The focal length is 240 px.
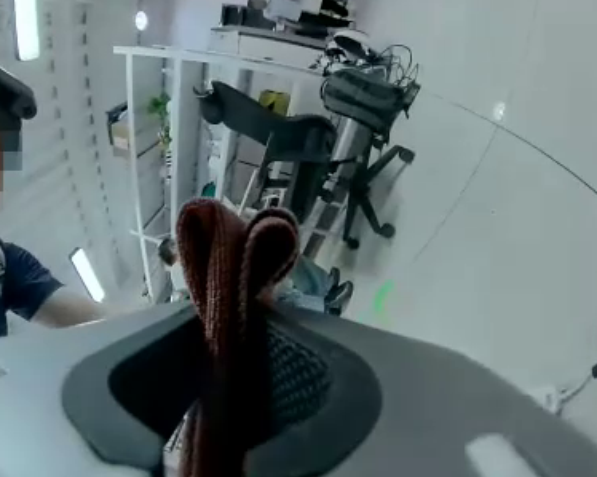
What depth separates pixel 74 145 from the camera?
1.727m

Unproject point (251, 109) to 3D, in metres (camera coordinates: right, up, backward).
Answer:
(-0.194, 0.593, -1.005)

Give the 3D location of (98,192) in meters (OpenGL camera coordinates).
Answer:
(-2.575, 0.513, -2.426)

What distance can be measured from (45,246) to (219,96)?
255.2 centimetres

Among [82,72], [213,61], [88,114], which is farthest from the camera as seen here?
[88,114]

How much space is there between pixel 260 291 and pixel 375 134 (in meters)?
1.435

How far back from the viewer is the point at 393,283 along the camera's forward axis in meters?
0.984

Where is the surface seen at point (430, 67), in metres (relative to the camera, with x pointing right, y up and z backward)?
(0.626, 0.691, -0.903)

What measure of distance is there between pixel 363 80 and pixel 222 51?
206.5cm

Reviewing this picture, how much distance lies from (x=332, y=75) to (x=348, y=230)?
0.823 metres

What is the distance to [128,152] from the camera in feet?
5.189

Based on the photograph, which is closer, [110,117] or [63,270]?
[110,117]

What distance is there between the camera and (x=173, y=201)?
1.861 m

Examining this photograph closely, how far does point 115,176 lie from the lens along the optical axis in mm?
2446

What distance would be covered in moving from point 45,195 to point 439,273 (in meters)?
3.042

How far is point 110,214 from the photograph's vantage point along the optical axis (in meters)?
2.833

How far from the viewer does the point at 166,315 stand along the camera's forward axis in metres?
0.085

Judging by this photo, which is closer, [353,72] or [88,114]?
[353,72]

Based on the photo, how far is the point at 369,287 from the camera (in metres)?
1.150

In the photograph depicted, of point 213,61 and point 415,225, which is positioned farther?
point 213,61

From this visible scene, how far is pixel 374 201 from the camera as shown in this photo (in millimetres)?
1309

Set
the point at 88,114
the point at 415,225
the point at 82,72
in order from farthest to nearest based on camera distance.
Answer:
the point at 88,114 → the point at 82,72 → the point at 415,225

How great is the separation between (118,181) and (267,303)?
3.388m
